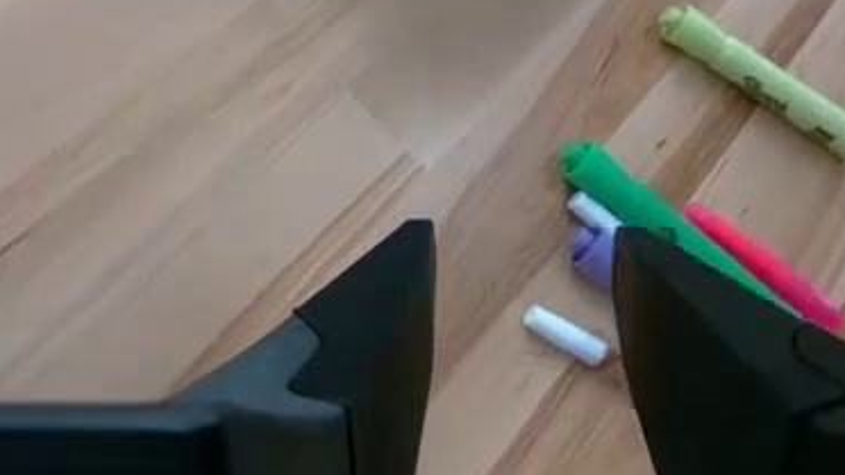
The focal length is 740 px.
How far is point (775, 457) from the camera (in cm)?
6.3
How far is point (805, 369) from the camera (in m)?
0.065
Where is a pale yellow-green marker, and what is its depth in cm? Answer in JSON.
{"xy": [689, 32], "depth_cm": 32.7}
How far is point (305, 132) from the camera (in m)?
0.263
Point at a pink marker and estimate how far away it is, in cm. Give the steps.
Pixel: (750, 253)
Opposite edges: (692, 204), (841, 328)
Size in pixels = √((841 − 692)² + (328 − 204)²) = 194 px
Physical size ≈ 8.8 cm
Depth = focal length × physical size ÷ size in pixels = 740 × 8.8 ÷ 194 = 33.6 cm
